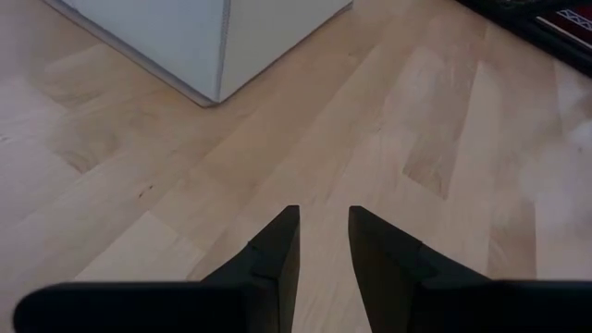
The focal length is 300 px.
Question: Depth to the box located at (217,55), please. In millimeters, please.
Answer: 189 millimeters.

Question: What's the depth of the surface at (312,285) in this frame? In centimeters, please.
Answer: 18 centimeters.

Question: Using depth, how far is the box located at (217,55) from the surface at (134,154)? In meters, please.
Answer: 0.08 meters.

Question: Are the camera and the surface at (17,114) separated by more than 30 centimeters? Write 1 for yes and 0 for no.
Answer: 0

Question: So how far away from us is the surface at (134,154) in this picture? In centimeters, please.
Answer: 19 centimeters.

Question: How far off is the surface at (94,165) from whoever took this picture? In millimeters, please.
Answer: 179 millimeters.

